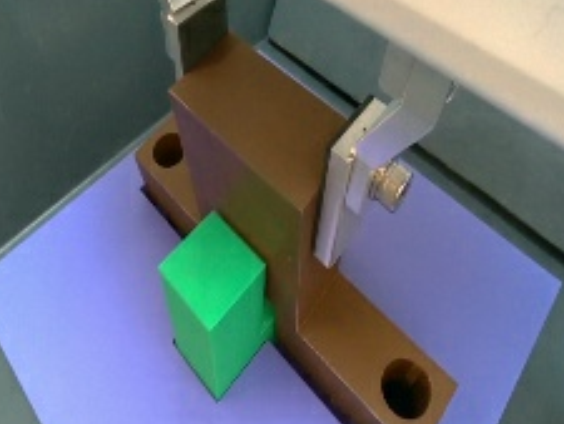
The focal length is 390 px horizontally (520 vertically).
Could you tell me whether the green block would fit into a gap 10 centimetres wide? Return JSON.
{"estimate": true}
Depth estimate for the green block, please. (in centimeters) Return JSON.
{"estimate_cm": 14.7}
